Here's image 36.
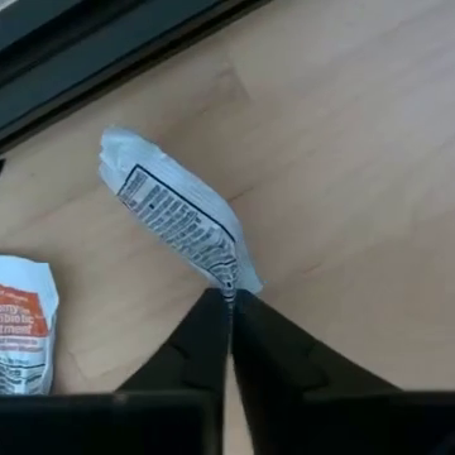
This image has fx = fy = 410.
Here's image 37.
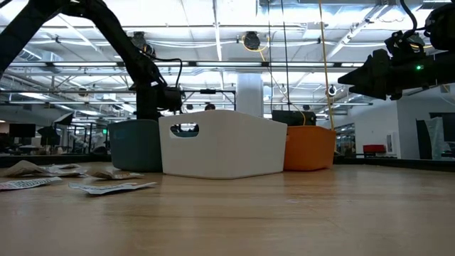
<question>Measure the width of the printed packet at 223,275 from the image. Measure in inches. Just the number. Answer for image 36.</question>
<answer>0.7</answer>
